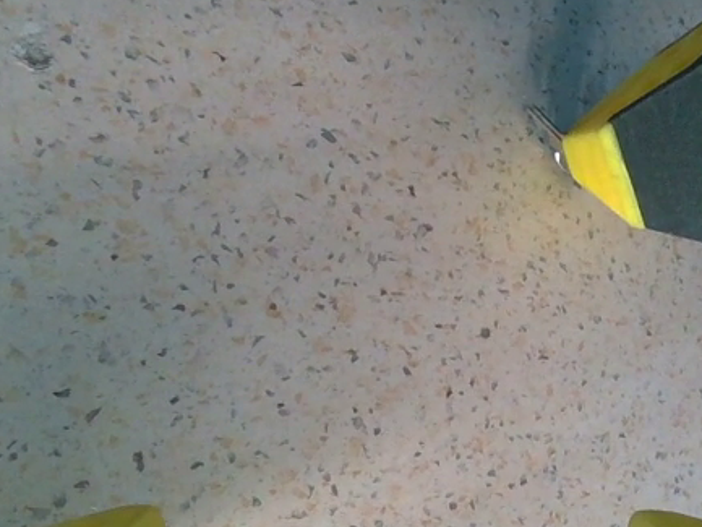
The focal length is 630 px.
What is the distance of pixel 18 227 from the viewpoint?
0.456 feet

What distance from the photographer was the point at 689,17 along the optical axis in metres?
0.28

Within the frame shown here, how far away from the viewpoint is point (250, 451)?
0.15 metres

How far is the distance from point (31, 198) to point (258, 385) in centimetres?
6.5

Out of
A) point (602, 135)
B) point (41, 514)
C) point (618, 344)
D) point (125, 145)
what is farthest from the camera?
point (618, 344)

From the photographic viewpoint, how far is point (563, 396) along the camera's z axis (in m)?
0.20

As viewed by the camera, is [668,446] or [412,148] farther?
[668,446]

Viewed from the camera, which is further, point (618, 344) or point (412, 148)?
point (618, 344)

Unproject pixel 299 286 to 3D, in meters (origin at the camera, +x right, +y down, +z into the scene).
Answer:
(-0.013, 0.006, 0.166)

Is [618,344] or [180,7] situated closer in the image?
[180,7]

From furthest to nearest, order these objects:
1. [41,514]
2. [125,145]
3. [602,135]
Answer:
[602,135] > [125,145] > [41,514]

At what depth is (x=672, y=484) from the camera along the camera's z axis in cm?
21.6

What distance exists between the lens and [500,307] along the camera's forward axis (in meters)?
0.20

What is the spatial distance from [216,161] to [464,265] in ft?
0.26

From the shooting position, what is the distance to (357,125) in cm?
18.4

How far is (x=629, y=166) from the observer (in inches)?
6.95

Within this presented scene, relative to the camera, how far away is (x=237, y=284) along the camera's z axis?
15.8 centimetres

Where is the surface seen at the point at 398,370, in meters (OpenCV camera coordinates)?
(0.013, 0.030, 0.174)

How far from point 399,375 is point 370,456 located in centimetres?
2.4

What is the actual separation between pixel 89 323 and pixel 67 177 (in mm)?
33

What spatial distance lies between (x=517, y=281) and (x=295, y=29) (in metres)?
0.10

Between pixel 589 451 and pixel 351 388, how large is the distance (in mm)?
91

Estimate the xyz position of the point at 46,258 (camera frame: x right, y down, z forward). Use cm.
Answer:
(-6.6, -0.1, 14.0)
